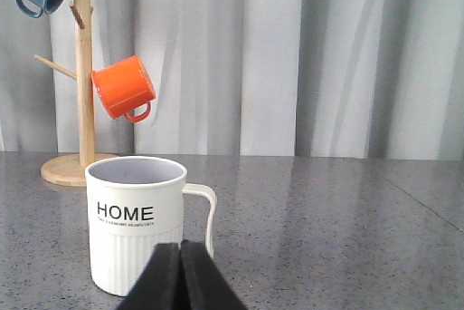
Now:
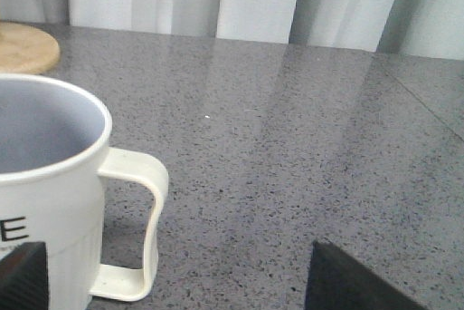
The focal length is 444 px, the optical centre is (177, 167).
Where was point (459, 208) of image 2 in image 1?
[416, 240]
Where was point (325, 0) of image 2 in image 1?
[317, 124]
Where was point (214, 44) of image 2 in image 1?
[239, 159]
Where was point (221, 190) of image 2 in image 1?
[249, 234]
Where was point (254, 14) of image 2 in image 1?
[266, 137]
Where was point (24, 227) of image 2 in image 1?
[152, 212]
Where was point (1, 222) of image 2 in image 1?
[142, 209]
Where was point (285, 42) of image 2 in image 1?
[292, 155]
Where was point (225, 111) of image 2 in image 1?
[250, 195]
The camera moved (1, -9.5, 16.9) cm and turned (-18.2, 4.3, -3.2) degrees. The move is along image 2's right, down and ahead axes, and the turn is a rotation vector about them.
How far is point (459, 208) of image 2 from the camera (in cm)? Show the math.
Match in image 1: (416, 240)
Lens distortion: small
With the camera's turn undone = (416, 240) rotated by (18.2, -4.3, 3.2) degrees = (373, 110)
Disparity in y = 110 - 208 = -98 px
Pixels from centre = 110 - 167 = -57 px
Depth = (focal length · move down - pixels from centre · move ahead) / disparity = (444 · (-9.5) - (-57) · 16.9) / (-98) = (-4218 - (-963.3)) / (-98) = -3254.7 / (-98) = 33.2 cm
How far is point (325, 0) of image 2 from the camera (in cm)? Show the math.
Match in image 1: (317, 124)
Lens distortion: small
With the camera's turn undone = (317, 124) rotated by (18.2, -4.3, 3.2) degrees = (297, -18)
Disparity in x = 297 - 325 = -28 px
Pixels from centre = 297 - 177 = 120 px
Depth = (focal length · move right - pixels from centre · move ahead) / disparity = (444 · 1 - 120 · 16.9) / (-28) = (444 - 2028) / (-28) = -1584 / (-28) = 56.6 cm
